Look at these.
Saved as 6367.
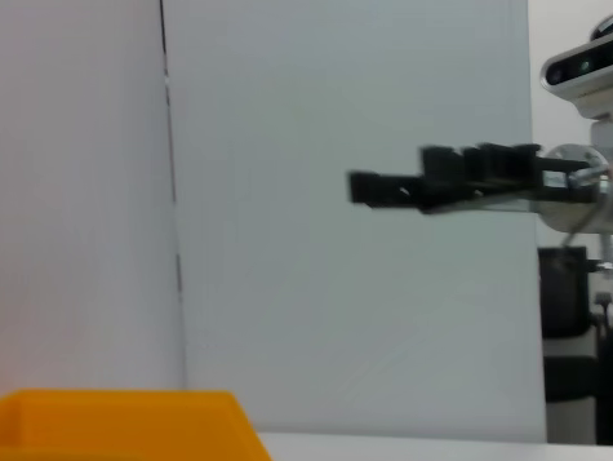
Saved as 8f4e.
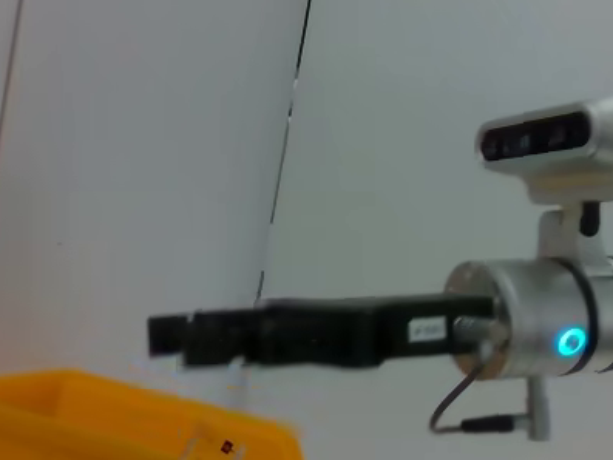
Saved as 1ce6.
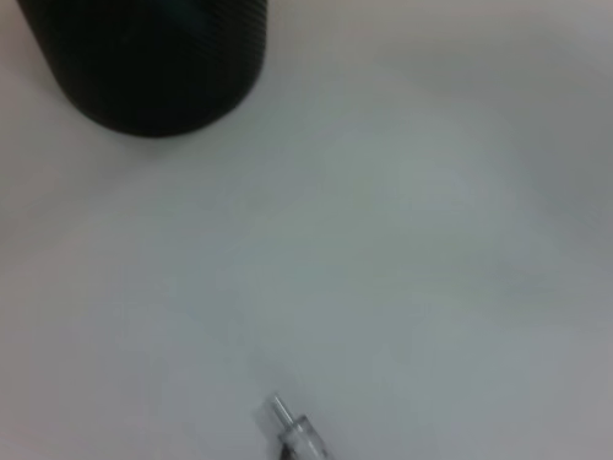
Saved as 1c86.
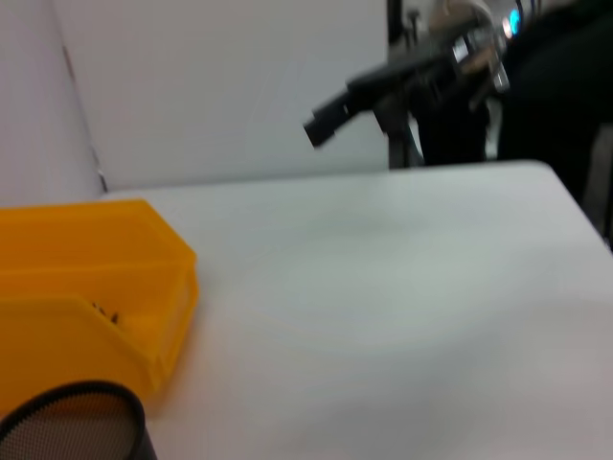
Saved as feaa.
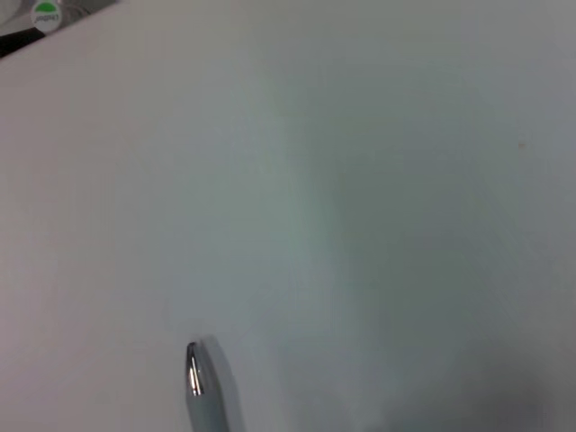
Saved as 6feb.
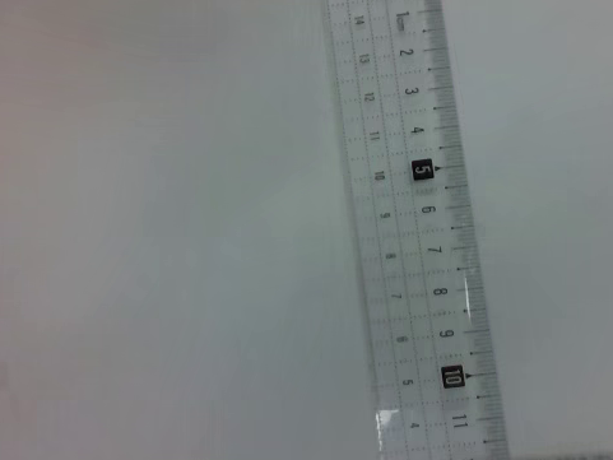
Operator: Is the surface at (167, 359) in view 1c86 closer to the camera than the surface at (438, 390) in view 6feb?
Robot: no
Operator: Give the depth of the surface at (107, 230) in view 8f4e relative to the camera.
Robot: 696 mm
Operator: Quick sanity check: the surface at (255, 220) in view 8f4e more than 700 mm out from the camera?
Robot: yes
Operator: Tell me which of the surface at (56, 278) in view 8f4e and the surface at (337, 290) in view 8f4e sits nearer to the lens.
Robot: the surface at (56, 278) in view 8f4e
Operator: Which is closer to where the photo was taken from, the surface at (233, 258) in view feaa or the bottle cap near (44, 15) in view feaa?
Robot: the surface at (233, 258) in view feaa
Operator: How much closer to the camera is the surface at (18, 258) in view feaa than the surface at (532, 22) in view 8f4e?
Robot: 668 mm
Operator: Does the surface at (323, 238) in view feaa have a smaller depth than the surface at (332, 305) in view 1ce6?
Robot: yes
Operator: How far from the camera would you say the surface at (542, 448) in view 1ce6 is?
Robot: 236 mm
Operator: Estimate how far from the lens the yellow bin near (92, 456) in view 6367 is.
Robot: 459 mm
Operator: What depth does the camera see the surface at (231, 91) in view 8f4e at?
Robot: 835 mm
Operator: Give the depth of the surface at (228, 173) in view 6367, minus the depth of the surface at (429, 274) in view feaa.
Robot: 705 mm
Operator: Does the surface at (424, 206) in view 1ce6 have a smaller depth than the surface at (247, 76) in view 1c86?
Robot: yes
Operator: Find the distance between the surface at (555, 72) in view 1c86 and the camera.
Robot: 1061 mm
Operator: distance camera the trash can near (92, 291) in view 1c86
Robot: 527 mm
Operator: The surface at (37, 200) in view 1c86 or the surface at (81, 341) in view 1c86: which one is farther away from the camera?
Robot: the surface at (37, 200) in view 1c86
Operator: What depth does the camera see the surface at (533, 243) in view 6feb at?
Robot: 190 mm
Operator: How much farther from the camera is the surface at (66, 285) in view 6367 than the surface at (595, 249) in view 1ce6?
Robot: 444 mm
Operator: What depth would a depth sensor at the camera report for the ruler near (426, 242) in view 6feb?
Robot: 190 mm
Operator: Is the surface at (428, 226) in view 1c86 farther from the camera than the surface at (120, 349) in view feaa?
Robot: yes
